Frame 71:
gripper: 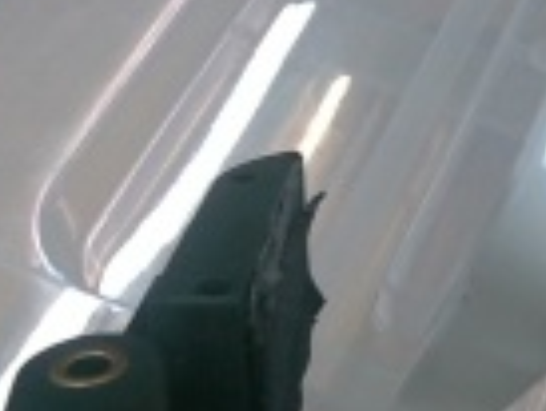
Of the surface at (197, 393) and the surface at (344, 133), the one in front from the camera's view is the surface at (197, 393).
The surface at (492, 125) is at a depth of 0.333 metres.
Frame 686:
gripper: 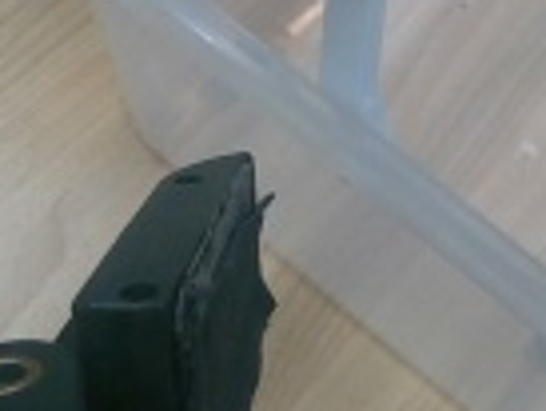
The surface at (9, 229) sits 0.246 metres from the camera.
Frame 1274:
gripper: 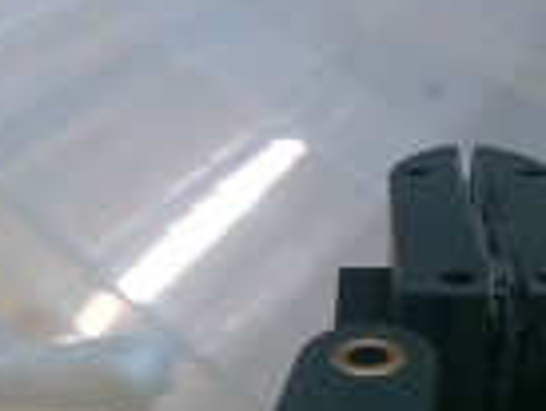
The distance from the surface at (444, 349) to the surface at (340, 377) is 0.015 metres.
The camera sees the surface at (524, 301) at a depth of 0.085 metres.
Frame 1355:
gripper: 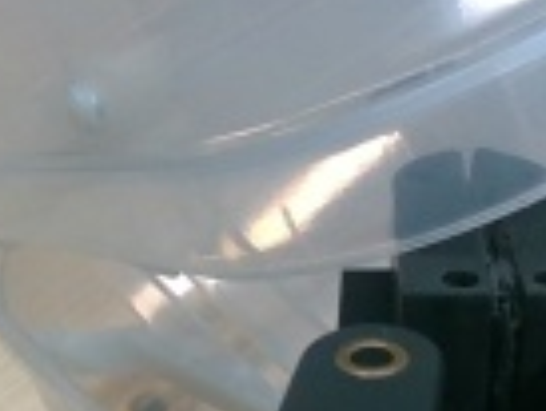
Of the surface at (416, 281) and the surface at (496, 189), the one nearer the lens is the surface at (416, 281).
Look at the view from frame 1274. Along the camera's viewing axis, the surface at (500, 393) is 0.087 metres out.
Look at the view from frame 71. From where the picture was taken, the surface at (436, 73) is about 0.350 metres away.
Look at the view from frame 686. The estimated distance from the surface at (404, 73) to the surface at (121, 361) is 0.197 metres.
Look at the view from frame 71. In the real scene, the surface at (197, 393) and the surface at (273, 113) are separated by 0.274 metres, point to point.
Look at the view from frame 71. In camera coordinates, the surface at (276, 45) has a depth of 0.370 metres.
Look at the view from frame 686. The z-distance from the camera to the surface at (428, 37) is 0.267 metres.
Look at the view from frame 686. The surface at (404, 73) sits 0.262 metres from the camera.
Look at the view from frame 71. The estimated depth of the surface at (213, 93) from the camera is 0.361 metres.
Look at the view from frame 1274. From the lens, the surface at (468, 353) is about 0.085 metres away.
